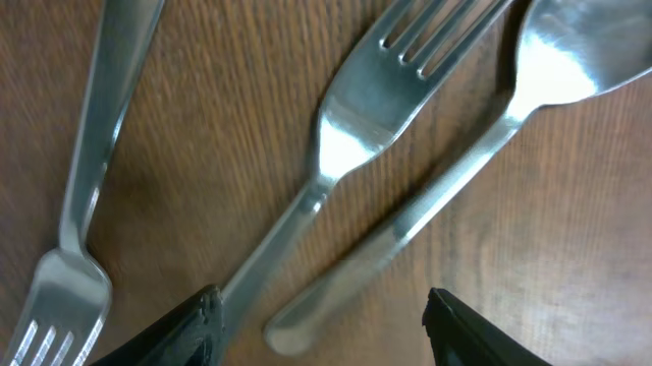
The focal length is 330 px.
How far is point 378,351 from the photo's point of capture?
138 millimetres

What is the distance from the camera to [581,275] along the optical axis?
126 mm

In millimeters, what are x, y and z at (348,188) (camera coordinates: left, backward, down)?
(-9, -110, 2)

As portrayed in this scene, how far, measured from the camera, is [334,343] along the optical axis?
0.136 meters

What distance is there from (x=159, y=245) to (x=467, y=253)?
0.111 meters

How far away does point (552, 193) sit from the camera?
0.370 feet

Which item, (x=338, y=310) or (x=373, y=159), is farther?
(x=338, y=310)

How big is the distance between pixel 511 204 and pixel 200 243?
0.360 ft

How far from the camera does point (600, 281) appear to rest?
127mm

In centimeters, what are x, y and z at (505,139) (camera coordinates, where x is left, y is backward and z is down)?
(-5.8, -10.5, -1.3)

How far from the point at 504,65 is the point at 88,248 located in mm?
150

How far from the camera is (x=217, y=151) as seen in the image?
0.104m

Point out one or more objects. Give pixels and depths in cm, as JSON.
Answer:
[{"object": "tablespoon", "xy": [571, 51], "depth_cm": 9.2}, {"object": "fork", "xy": [356, 112], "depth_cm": 9.9}]

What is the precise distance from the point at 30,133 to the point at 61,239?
0.038 metres

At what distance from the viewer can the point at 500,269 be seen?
12.4cm

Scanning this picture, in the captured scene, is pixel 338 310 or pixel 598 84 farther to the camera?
pixel 338 310

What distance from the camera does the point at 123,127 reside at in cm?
10.1
